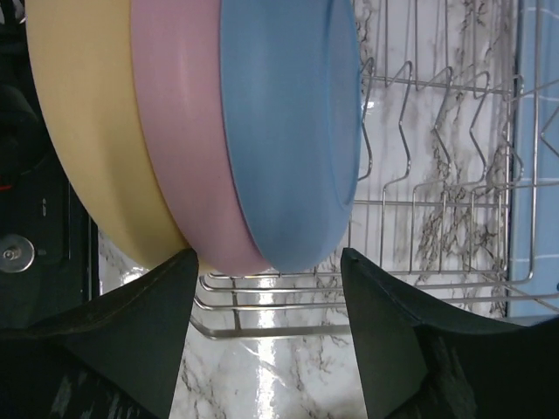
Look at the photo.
The pink plate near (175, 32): nearer than 200 mm to the end effector's fingertips?
Yes
The rack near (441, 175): nearer than 300 mm to the end effector's fingertips?
Yes
